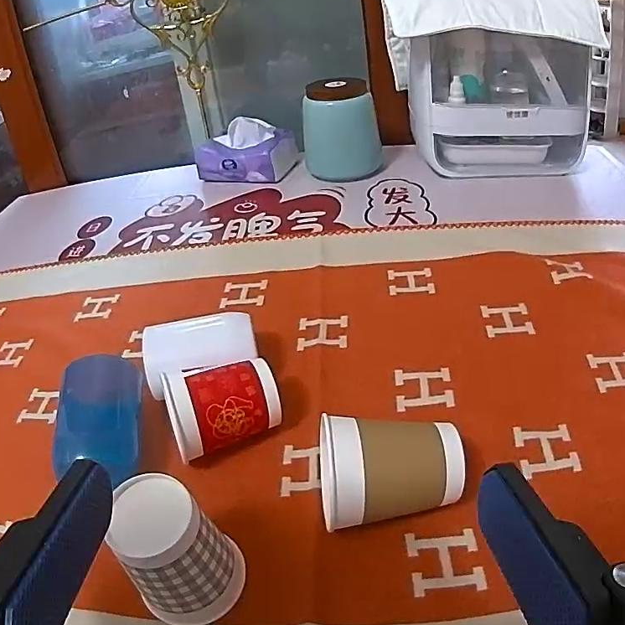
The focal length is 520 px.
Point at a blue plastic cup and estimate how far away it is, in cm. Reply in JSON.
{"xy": [100, 412], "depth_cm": 36.8}
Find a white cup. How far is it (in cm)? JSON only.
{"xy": [198, 342], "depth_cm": 41.6}
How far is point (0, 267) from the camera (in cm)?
70.4
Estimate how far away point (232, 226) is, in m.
0.674
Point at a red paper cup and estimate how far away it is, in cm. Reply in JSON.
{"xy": [224, 405], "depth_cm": 36.0}
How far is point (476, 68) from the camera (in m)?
0.606
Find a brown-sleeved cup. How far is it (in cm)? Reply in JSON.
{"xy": [390, 470], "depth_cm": 29.6}
